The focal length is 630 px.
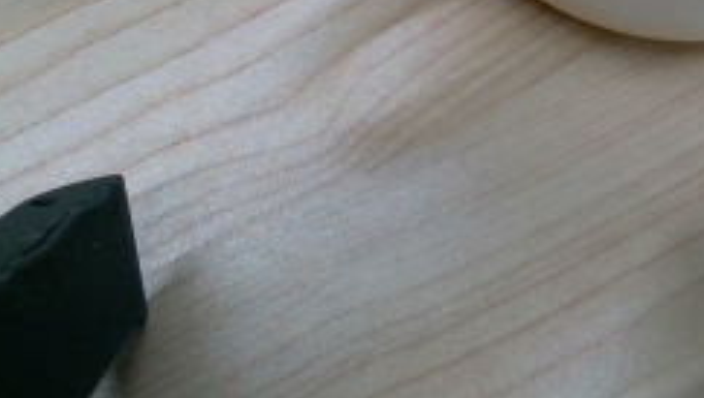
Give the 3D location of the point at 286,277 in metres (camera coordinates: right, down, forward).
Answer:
(-0.010, 0.012, 0.099)

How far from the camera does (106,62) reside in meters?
0.117

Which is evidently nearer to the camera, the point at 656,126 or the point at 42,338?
the point at 42,338

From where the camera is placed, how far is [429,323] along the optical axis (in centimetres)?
9.5

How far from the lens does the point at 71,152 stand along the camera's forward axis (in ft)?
0.361

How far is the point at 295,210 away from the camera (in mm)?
103

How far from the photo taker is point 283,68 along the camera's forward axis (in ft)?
0.374

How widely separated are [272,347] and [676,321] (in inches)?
2.42

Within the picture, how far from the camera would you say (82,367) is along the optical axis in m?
0.076

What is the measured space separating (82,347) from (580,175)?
0.254 ft

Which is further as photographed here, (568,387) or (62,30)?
(62,30)

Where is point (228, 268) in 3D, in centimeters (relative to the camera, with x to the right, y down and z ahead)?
(-1.9, 1.1, 10.0)

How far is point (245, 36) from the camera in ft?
0.385

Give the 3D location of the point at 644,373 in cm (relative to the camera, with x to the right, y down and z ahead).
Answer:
(4.3, 2.6, 8.9)

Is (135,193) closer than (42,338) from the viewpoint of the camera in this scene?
No

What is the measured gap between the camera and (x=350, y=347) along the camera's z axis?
94mm

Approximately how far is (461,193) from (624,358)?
36 millimetres

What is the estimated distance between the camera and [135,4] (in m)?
0.122

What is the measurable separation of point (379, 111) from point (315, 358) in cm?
4.3

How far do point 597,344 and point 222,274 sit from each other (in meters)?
0.058

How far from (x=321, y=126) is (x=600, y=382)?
0.199ft

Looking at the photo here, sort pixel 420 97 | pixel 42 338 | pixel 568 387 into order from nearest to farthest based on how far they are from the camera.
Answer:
1. pixel 42 338
2. pixel 568 387
3. pixel 420 97

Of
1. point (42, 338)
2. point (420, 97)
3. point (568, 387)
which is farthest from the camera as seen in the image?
point (420, 97)
